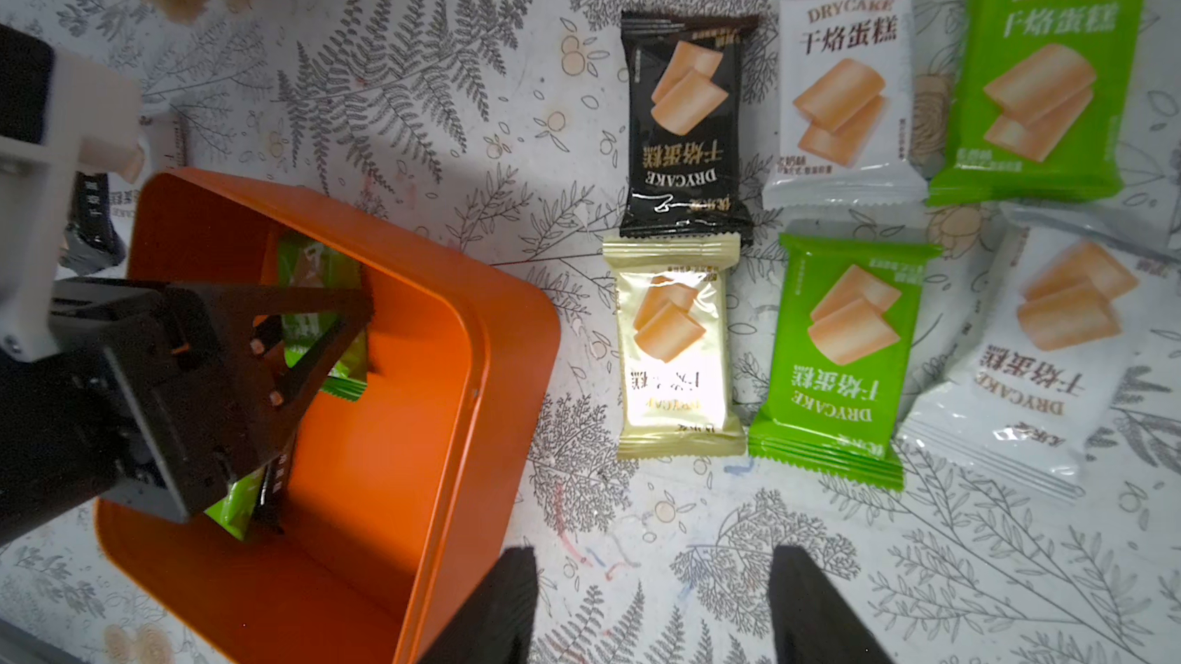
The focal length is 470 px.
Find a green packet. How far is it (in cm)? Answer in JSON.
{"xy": [824, 422], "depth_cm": 16.9}
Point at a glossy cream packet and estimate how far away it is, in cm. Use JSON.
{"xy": [666, 273], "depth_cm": 17.9}
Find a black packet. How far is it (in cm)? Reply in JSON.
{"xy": [684, 168], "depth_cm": 17.8}
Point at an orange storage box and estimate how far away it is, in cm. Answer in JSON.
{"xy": [325, 606], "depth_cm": 24.9}
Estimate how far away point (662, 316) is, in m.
0.182
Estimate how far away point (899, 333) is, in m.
0.160
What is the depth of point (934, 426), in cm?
16.5
